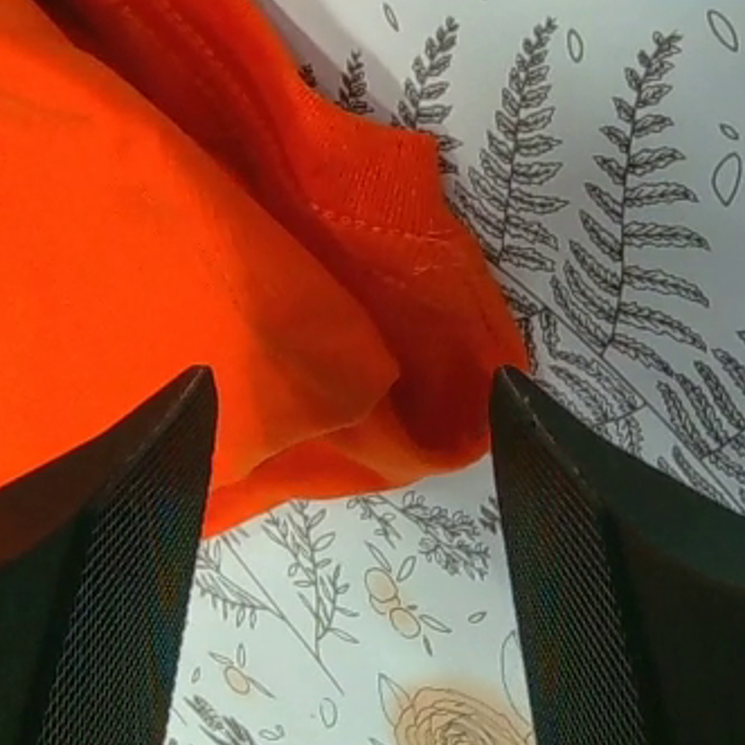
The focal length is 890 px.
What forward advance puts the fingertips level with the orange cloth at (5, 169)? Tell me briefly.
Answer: 4 cm or so.
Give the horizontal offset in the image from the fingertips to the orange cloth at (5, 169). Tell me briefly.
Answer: Estimate: 7 cm to the left.
